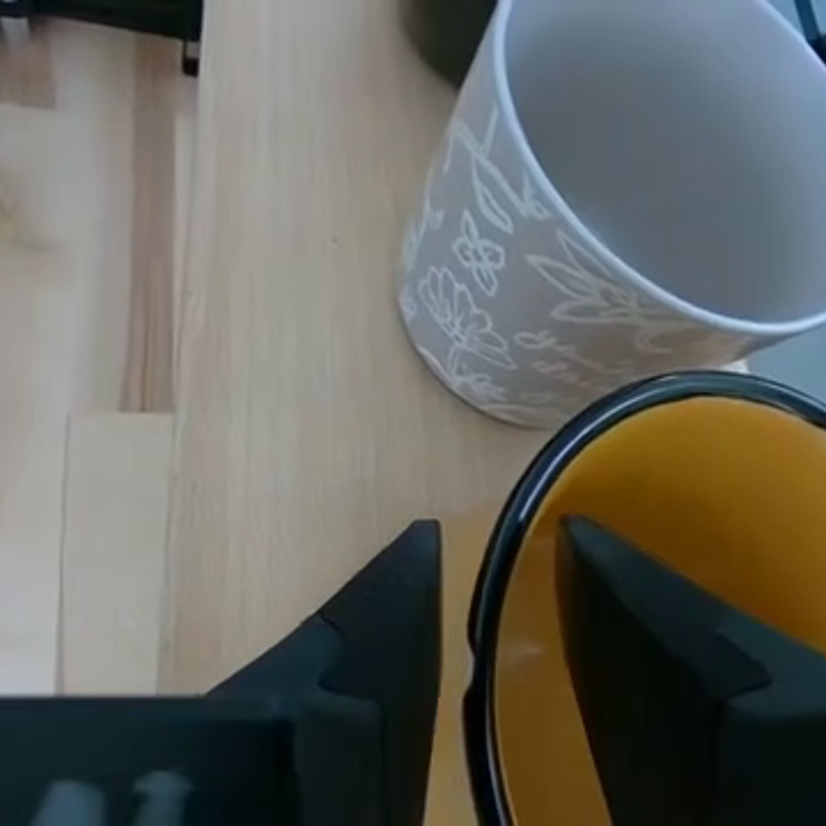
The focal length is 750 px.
### how far sideways is the white mug at (627, 207) from the tool tip
[cm] Digits only. Count right as positive.
5

### How far does the arm still need to advance before the fingertips are even with the white mug at (627, 207)? [cm] Digits only.
12

### Homework: given the wrist camera view, must the robot's hand move up or down to point directly at the white mug at (627, 207)?
up

